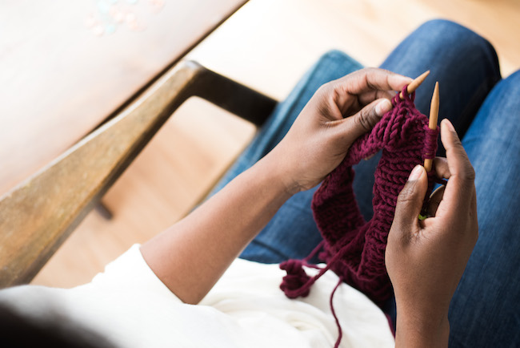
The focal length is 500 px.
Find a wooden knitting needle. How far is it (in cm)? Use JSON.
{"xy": [433, 121], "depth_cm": 47.2}
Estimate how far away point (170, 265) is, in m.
0.578
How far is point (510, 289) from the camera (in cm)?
59.4
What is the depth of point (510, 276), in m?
0.598
